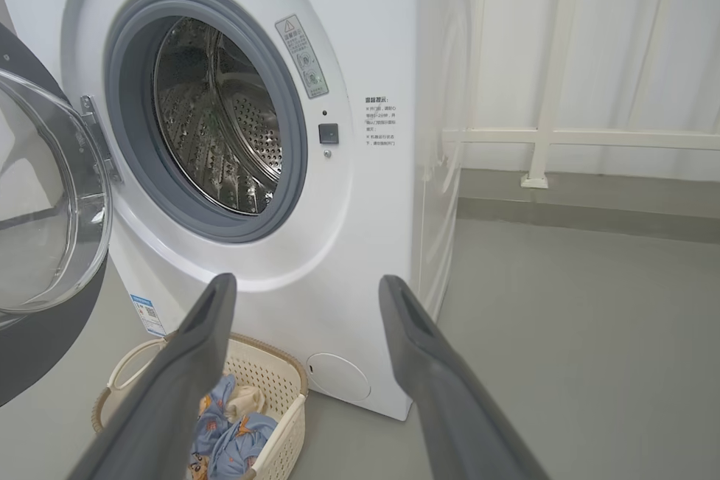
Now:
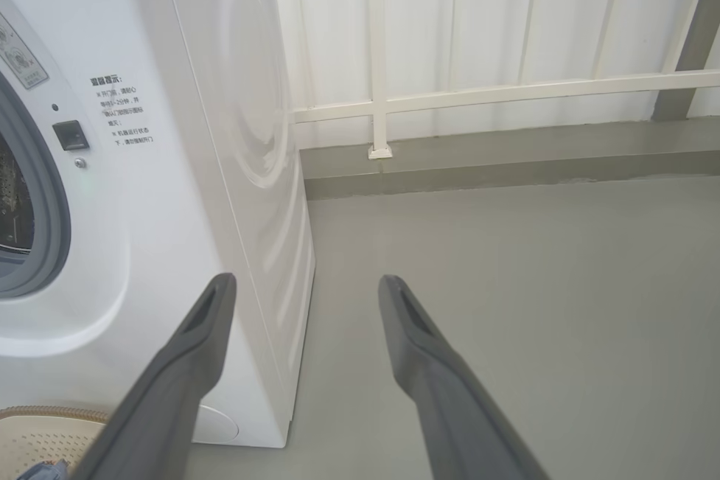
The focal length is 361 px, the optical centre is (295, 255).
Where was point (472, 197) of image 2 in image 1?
[633, 244]
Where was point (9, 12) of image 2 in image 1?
[317, 46]
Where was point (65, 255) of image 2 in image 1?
[285, 219]
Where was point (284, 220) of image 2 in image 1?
[442, 226]
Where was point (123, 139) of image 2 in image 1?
[372, 141]
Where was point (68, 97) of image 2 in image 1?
[341, 107]
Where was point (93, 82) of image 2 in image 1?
[367, 100]
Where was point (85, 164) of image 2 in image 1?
[330, 155]
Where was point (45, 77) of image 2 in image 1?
[325, 92]
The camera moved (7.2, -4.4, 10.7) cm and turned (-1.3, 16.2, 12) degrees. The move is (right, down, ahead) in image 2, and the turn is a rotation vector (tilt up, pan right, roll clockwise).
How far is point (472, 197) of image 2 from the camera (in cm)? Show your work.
Match in image 1: (633, 244)
Lens distortion: too large to triangulate
Estimated depth ≈ 102.5 cm
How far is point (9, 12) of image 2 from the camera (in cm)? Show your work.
Match in image 1: (317, 46)
Lens distortion: too large to triangulate
Estimated depth ≈ 23.5 cm
